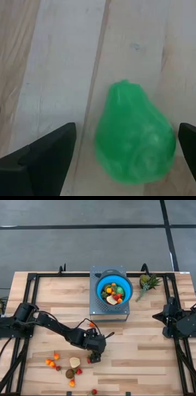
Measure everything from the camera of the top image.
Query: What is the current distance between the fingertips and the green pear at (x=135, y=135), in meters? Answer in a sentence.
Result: Measured at the fingertips, my distance to the green pear at (x=135, y=135) is 0.016 m.
